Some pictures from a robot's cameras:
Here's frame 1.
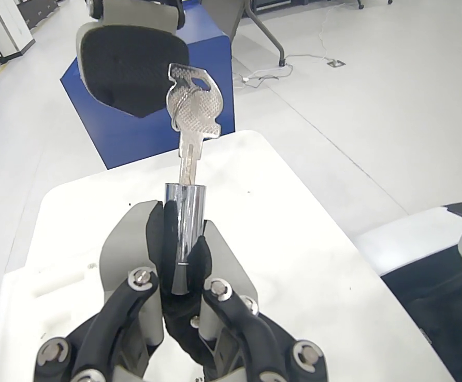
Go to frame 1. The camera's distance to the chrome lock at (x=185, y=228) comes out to 10.2 cm.
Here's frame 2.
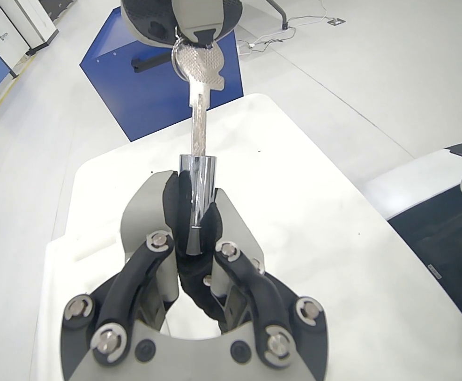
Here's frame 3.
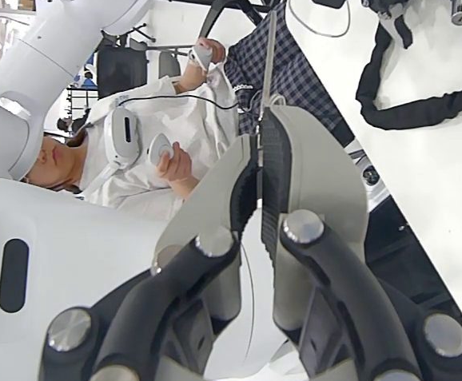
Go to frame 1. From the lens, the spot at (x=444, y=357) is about 58.8 cm away.
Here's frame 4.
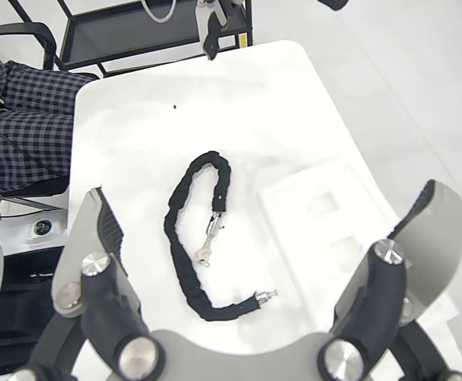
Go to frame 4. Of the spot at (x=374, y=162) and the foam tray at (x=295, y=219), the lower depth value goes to the foam tray at (x=295, y=219).
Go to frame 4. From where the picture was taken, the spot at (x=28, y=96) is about 77.8 cm away.
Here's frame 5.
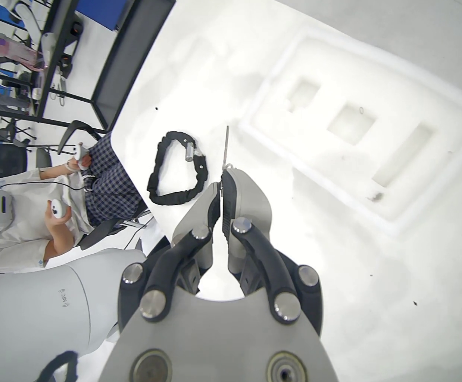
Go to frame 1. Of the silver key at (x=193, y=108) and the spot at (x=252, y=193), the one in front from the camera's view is the silver key at (x=193, y=108).
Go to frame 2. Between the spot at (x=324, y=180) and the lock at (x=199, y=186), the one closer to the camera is the lock at (x=199, y=186).
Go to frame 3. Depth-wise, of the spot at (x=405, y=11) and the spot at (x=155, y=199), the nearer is the spot at (x=405, y=11).
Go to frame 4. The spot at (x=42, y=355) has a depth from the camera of 7.8 cm.
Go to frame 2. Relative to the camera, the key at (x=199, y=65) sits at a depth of 10.7 cm.
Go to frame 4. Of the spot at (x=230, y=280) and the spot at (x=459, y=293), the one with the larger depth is the spot at (x=459, y=293).
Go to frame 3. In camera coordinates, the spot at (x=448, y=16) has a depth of 39.8 cm.
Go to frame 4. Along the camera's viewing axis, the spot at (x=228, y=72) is 67.8 cm out.
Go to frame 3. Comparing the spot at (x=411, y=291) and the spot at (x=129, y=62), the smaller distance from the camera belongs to the spot at (x=411, y=291).
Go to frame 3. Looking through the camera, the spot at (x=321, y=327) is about 8.2 cm away.
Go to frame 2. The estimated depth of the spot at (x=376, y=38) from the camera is 193.7 cm.
